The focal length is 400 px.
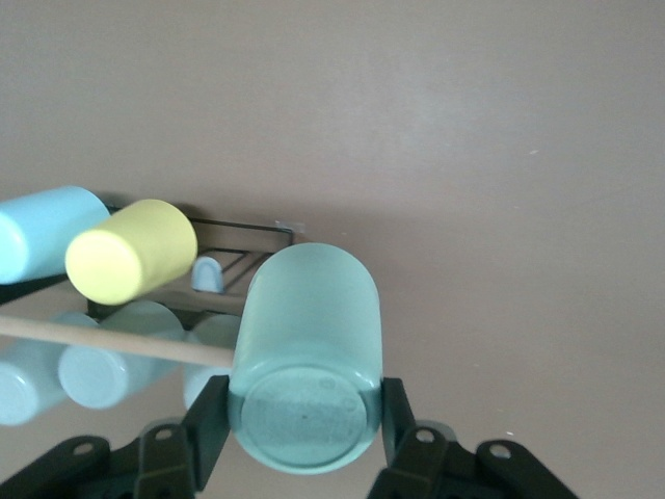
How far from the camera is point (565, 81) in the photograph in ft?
1.270

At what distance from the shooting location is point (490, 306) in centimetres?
44.2

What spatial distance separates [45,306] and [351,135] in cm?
41.0

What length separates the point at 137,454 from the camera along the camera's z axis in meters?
0.112

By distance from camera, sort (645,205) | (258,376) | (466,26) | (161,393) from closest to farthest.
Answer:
(258,376), (466,26), (645,205), (161,393)

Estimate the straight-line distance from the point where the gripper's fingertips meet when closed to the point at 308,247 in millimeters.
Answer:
71

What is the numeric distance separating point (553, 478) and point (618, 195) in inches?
16.07

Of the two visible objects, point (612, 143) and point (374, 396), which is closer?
point (374, 396)

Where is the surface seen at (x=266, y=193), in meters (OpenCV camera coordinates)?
(-0.073, -0.061, 0.428)

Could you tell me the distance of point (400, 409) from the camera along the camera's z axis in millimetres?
130

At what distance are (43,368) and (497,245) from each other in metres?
0.433

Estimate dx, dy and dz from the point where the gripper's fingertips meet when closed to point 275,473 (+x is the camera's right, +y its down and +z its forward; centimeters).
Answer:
(-6.5, 22.3, 34.4)

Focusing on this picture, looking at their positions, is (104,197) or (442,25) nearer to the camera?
(442,25)

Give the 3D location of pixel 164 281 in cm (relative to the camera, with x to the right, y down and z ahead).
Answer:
(-14.2, 2.5, 33.4)

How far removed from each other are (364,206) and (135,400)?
369mm

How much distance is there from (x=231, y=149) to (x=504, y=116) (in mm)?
279

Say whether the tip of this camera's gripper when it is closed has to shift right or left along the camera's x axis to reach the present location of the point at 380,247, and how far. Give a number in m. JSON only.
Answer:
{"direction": "right", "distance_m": 0.060}

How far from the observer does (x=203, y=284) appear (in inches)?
16.61

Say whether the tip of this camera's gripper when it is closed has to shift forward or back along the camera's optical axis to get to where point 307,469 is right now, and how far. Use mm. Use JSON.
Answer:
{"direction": "back", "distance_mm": 19}

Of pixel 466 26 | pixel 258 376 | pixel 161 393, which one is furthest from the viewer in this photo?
pixel 161 393

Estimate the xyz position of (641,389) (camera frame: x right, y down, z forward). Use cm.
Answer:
(35.0, 15.8, 45.4)

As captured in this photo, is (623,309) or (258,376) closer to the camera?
(258,376)

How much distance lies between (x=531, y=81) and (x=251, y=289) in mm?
355

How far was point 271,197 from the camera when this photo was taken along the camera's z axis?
42.8 cm

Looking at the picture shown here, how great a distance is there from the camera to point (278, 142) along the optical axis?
415 millimetres

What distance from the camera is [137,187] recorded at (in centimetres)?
43.4

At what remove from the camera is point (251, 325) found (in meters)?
0.157
